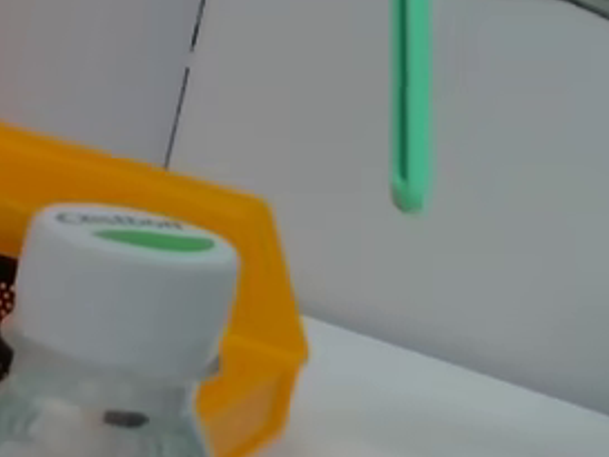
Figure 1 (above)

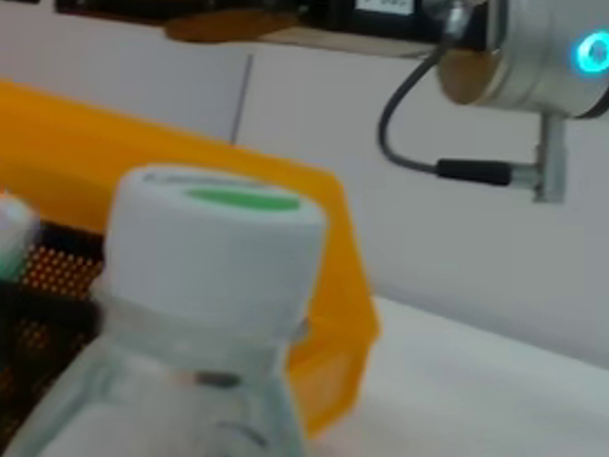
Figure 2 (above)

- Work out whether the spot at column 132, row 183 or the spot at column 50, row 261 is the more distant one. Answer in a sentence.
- That would be the spot at column 50, row 261.
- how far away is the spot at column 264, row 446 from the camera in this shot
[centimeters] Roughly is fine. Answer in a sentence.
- I'd estimate 20 cm.
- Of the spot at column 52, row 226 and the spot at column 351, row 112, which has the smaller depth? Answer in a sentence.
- The spot at column 52, row 226 is closer.
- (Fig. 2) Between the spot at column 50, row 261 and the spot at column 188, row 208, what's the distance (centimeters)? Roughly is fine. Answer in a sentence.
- They're about 27 cm apart.
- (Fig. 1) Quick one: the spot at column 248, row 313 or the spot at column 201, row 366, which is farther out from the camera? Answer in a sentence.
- The spot at column 248, row 313 is further.
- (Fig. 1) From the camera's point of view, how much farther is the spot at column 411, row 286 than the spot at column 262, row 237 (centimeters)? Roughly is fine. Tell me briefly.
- by 31 cm
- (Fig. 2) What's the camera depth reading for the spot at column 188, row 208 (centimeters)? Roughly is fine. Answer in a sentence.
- It's about 19 cm away.
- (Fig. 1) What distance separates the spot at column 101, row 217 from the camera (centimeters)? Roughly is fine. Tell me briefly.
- About 21 cm.
